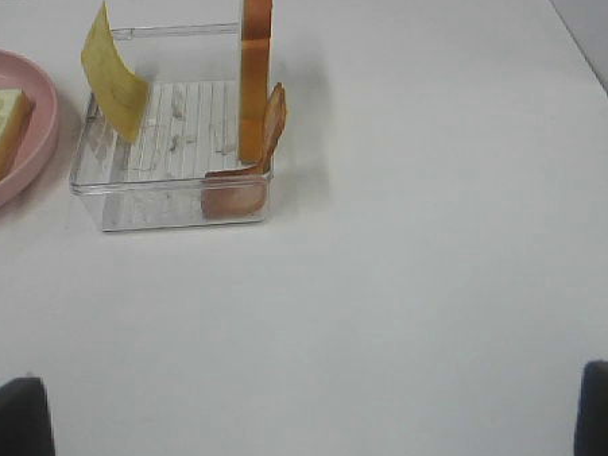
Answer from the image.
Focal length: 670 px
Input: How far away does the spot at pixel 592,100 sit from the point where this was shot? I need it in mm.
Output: Depth: 558 millimeters.
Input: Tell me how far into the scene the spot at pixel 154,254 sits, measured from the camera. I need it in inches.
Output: Its depth is about 18.1 inches.
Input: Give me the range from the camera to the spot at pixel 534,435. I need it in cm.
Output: About 36.5 centimeters from the camera.
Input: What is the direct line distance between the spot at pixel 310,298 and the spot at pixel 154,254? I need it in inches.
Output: Around 4.5 inches.
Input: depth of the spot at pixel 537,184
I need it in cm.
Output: Around 49.5 centimeters.
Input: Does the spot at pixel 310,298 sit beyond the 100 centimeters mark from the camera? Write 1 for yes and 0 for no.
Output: 0
